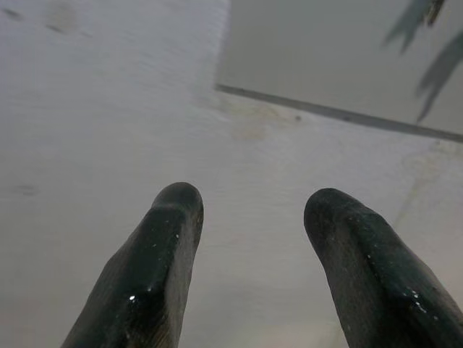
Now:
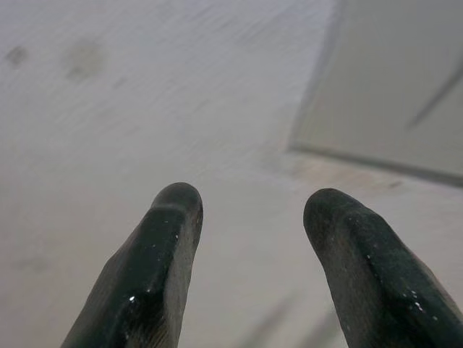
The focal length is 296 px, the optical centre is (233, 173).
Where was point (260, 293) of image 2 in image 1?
hidden
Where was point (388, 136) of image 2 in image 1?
[285, 76]
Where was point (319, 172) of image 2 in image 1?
[237, 106]
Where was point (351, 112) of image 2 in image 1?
[254, 57]
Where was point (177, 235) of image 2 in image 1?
on the gripper
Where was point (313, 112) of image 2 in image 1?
[226, 58]
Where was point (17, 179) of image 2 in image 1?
out of view
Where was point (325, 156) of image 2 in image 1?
[240, 94]
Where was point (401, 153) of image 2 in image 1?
[297, 90]
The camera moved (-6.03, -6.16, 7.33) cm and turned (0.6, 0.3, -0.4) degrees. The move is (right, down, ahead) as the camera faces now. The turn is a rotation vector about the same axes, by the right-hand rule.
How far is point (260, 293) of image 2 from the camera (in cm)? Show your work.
In image 1: hidden, so can't triangulate
Depth ≈ 28.3 cm
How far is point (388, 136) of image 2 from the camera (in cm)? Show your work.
In image 1: (285, 76)
Lens distortion: small
Corrected for the turn = (285, 76) rotated by (-0.6, -0.3, 0.4) degrees = (284, 80)
Parallax in x = 284 - 388 = -104 px
Pixels from centre = 284 - 233 = 51 px
Depth = (focal length * move right - pixels from centre * move ahead) / parallax = (296 * (-6.03) - 51 * 7.33) / (-104) = (-1784.88 - 373.83) / (-104) = -2158.71 / (-104) = 20.8 cm
